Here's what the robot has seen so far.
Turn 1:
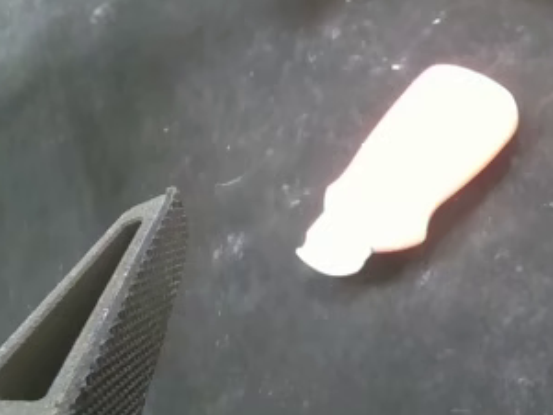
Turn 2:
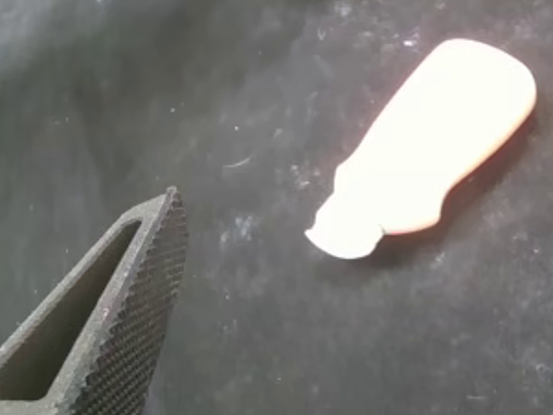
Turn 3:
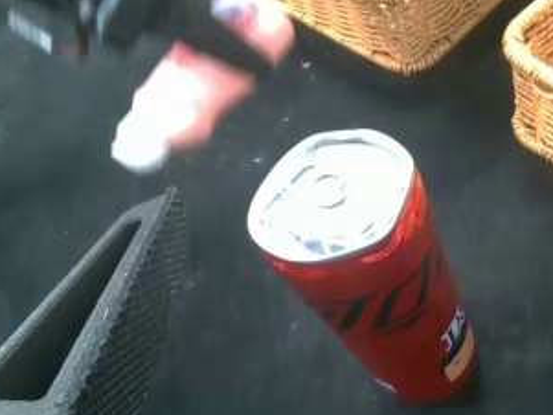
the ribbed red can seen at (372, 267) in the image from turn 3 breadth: 5.2 centimetres
